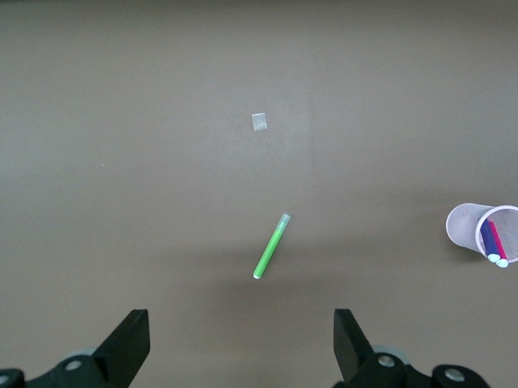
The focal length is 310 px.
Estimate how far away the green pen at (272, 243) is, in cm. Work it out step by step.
Physical span ≈ 13.0 cm
Endpoints: (255, 278), (287, 215)
Span in pixels = √((287 − 255)² + (278 − 215)²) = 71 px
Depth = focal length × physical span / span in pixels = 310 × 13.0 / 71 = 56.8 cm
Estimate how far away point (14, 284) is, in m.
0.61
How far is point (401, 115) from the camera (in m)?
0.56
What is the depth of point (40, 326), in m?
0.61
